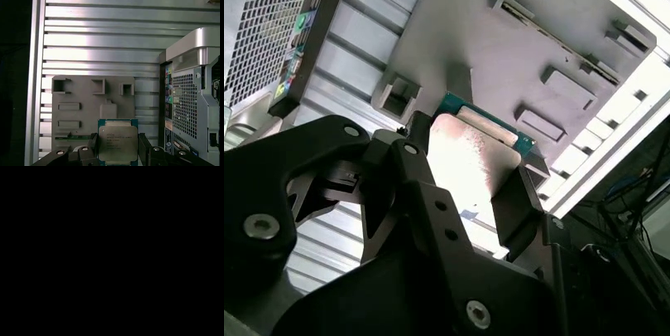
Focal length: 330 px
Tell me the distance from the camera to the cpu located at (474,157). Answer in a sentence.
It's 0.146 meters away.

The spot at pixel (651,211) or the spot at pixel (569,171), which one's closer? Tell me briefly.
Looks like the spot at pixel (569,171).

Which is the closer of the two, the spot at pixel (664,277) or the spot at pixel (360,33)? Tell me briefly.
The spot at pixel (360,33), by the look of it.

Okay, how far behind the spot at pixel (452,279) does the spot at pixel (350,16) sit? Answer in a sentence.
It's 0.249 meters deeper.

